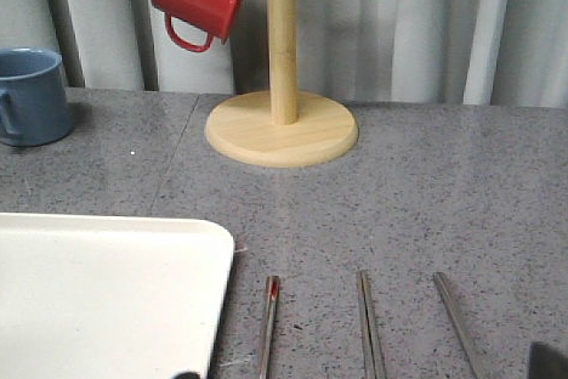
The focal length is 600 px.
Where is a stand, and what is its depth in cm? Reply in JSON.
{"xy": [277, 128], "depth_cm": 57.8}
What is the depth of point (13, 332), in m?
0.36
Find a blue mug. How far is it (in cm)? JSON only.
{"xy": [18, 79], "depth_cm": 50.7}
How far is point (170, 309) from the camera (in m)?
0.39
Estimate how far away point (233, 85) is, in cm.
66.9
